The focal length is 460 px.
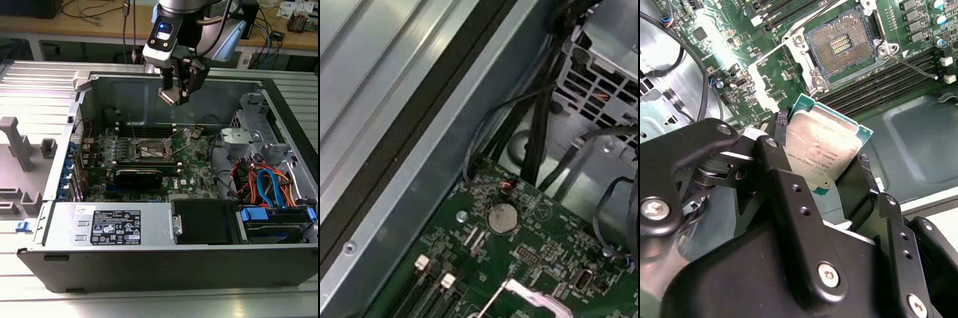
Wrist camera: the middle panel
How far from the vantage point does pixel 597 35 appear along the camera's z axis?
10.04 inches

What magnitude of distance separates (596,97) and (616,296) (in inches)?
5.14

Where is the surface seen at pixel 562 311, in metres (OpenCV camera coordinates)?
(0.056, 0.101, 0.299)

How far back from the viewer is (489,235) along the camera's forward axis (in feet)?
1.020

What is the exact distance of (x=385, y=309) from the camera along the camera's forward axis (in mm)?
300

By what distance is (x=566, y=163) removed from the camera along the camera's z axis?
1.106 ft

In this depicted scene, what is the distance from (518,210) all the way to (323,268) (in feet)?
0.571

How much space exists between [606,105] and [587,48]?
53 mm

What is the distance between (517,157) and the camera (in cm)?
33.9

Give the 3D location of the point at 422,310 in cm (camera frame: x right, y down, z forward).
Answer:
(-3.7, 10.1, 29.8)

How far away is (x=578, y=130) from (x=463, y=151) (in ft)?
0.325

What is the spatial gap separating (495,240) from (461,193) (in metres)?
0.039

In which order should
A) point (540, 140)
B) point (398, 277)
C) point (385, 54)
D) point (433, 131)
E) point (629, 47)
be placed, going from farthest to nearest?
point (385, 54), point (540, 140), point (398, 277), point (629, 47), point (433, 131)

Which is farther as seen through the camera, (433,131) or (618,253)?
(618,253)

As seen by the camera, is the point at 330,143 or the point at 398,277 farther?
the point at 330,143

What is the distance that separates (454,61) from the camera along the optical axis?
0.178 meters

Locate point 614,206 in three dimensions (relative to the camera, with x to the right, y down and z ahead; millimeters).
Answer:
(95, 34, 327)

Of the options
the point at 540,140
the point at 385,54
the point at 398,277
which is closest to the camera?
the point at 398,277

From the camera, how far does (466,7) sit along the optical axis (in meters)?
0.371

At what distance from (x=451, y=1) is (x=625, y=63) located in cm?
17.1

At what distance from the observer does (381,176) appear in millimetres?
168

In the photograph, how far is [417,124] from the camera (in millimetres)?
173

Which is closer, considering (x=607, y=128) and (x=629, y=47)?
(x=629, y=47)
